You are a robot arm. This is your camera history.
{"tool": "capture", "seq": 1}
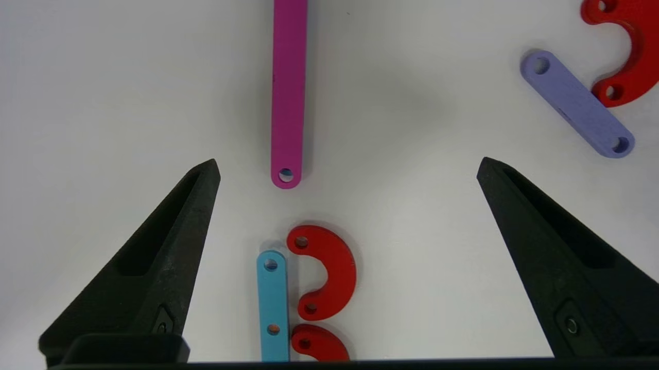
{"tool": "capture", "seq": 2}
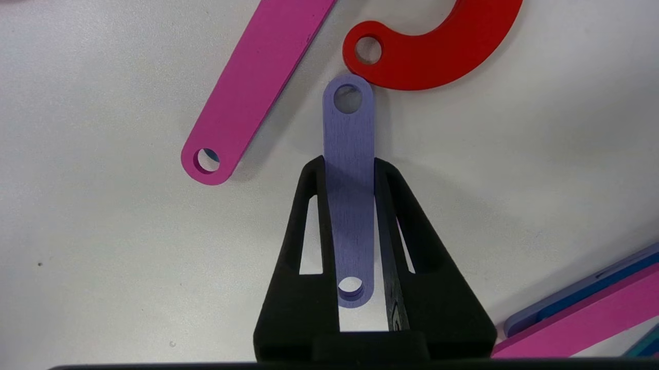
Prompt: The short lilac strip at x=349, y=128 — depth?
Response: approximately 4.6 inches

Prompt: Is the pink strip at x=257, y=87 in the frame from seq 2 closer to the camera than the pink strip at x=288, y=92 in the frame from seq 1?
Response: yes

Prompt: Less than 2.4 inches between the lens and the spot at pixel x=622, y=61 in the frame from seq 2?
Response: no

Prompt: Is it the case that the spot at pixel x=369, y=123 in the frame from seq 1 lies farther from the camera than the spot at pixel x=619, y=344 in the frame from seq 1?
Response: yes

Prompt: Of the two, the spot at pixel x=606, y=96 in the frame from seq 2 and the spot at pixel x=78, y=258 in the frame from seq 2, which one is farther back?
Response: the spot at pixel x=78, y=258 in the frame from seq 2

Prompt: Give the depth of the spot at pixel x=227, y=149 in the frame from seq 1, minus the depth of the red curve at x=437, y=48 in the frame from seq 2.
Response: 4.6 inches

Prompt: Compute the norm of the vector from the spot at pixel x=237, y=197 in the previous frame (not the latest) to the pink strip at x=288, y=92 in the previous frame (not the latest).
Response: approximately 3.2 inches

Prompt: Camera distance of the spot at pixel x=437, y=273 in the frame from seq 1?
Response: approximately 9.2 inches

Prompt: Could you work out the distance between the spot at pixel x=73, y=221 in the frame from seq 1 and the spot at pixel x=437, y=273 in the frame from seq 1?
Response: approximately 10.7 inches

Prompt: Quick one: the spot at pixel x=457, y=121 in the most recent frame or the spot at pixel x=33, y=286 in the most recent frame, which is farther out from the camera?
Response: the spot at pixel x=33, y=286 in the most recent frame

